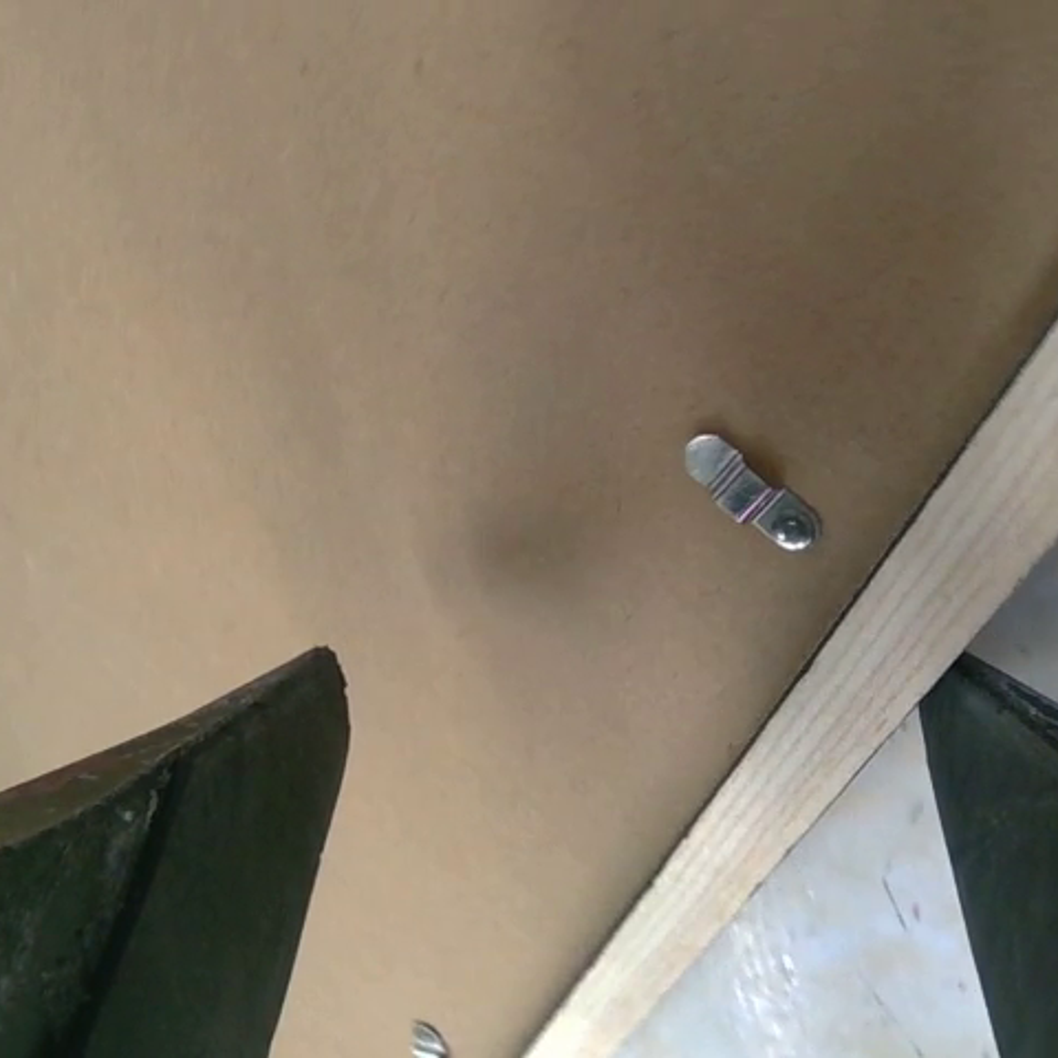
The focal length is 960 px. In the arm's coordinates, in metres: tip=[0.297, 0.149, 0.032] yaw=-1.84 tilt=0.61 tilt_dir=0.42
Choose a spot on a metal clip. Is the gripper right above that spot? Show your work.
Metal clip: pixel (750, 488)
Where the gripper would land: (666, 630)
Offset right in the picture ≈ 0.014 m
Offset up in the picture ≈ 0.028 m
Picture right, in the arm's axes = (cos(yaw), sin(yaw)) = (cos(-1.84), sin(-1.84)) = (-0.266, -0.964)
Picture up, in the arm's axes = (-sin(yaw), cos(yaw)) = (0.964, -0.266)
Move = offset right * picture right + offset up * picture up = 0.014 * (-0.266, -0.964) + 0.028 * (0.964, -0.266) = (0.023, -0.021) m
Goal = tip + move = (0.297, 0.149) + (0.023, -0.021) = (0.320, 0.128) m
Length of the move = sqrt(0.023^2 + (-0.021)^2) = 0.031 m
Lined up (within 0.02 m)? 0.031 >= 0.02, so no
